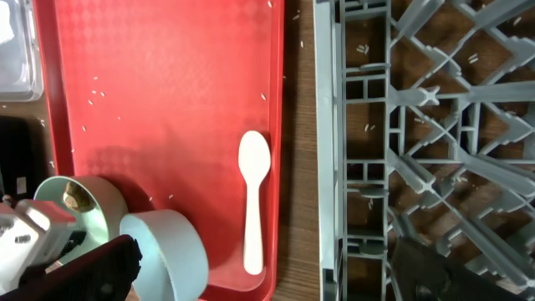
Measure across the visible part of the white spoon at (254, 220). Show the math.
Real size ~ 15.5 cm
Opposite edges: (254, 130), (254, 274)
Apparent size = 274 - 130 = 144 px
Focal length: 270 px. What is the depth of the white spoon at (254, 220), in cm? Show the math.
Depth = focal length * real size / apparent size = 270 * 15.5 / 144 = 29.1 cm
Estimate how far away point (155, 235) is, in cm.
25.7
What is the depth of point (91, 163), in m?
0.345
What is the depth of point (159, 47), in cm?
29.0
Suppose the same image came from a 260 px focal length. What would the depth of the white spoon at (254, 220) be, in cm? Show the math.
Depth = focal length * real size / apparent size = 260 * 15.5 / 144 = 28.0 cm
